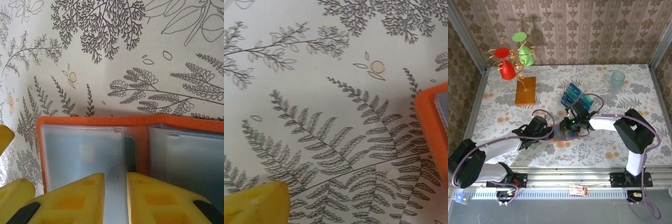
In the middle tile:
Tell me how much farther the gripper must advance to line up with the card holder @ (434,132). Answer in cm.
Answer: 2.7 cm in the pointing direction.
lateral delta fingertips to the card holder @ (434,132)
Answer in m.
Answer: 0.029 m to the right, approximately.
